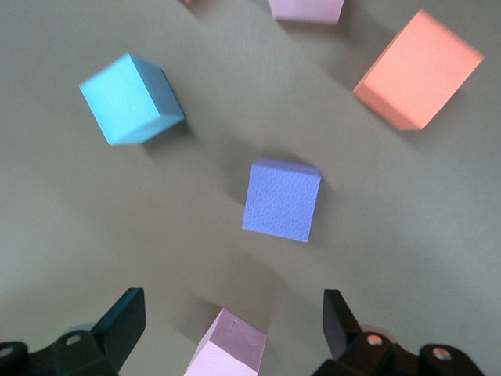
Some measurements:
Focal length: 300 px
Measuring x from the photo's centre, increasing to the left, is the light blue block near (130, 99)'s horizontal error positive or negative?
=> positive
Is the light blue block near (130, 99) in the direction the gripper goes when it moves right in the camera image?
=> no
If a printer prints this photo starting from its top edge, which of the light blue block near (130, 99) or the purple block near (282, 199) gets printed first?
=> the light blue block
